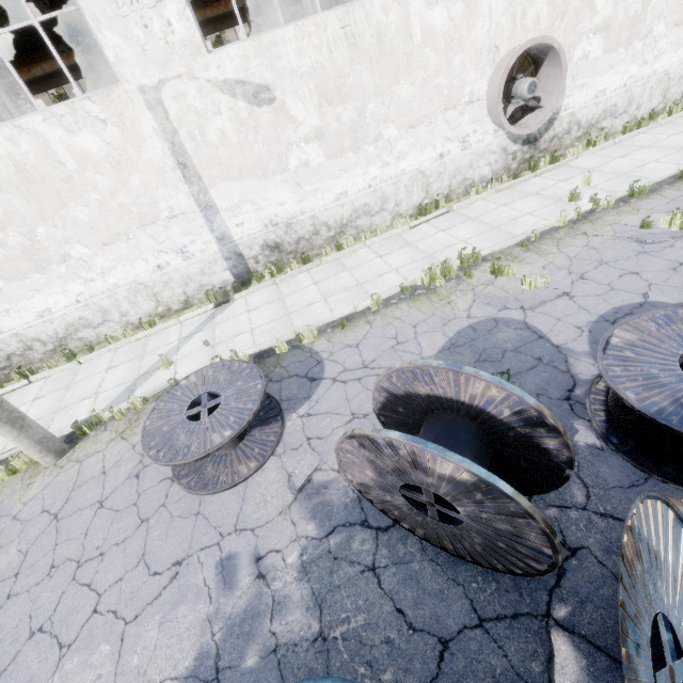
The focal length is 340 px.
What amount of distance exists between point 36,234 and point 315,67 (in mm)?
8015

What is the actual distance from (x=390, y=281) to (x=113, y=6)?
7.99m

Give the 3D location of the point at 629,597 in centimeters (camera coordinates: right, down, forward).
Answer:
(234, 208, 278)

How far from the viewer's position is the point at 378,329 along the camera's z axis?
7207 mm

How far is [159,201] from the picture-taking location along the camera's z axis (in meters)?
8.88

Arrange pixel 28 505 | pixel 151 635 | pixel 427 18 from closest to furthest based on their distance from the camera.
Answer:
1. pixel 151 635
2. pixel 28 505
3. pixel 427 18

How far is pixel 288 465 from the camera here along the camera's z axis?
5.19 meters

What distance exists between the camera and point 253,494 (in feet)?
16.5

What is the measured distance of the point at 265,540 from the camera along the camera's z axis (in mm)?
4461

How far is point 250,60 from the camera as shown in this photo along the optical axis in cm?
793

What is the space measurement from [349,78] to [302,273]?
5109 mm

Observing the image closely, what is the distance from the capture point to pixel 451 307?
7.07 metres

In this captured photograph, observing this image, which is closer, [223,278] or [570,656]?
[570,656]

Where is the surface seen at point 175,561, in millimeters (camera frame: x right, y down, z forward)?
(-2223, 2952, 4574)

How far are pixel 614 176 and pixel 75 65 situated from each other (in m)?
27.6

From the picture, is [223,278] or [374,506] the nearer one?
[374,506]

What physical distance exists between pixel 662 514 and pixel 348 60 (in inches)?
410

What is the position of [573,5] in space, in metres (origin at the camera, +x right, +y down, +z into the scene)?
(6.34, -9.17, 9.33)

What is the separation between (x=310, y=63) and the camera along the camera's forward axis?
27.2 ft

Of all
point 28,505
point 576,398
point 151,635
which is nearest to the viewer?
point 151,635

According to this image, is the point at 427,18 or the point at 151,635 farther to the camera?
the point at 427,18

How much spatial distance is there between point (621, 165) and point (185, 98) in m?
11.9

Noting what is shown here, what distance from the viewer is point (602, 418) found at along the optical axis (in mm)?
4414
